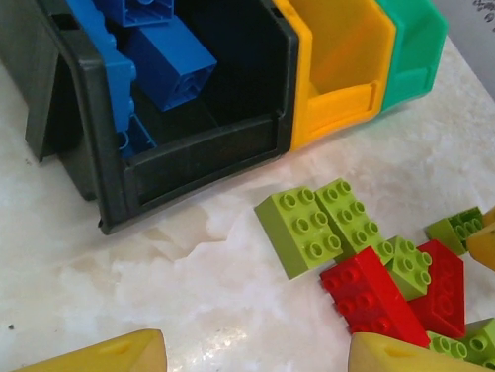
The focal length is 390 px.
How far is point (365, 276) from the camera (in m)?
0.215
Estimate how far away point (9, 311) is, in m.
0.148
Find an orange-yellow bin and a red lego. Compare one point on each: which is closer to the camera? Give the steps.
Orange-yellow bin: at (345, 32), depth ~ 29.6 cm
Red lego: at (371, 304), depth ~ 21.4 cm
Compare the depths: 21.4 < 29.6
Closer: red lego
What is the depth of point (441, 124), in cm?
44.6
